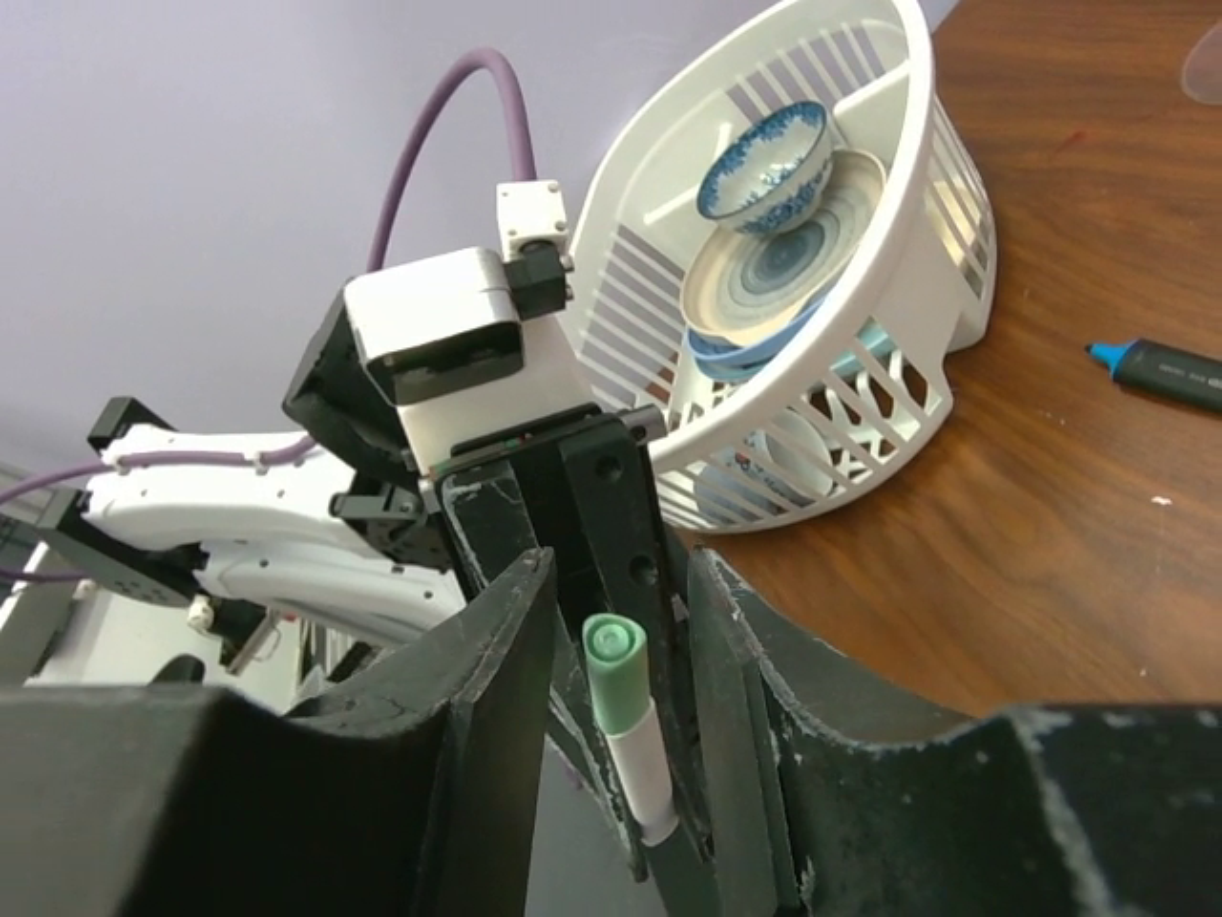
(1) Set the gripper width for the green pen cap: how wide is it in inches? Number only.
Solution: 0.5
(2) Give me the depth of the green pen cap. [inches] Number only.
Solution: 5.5
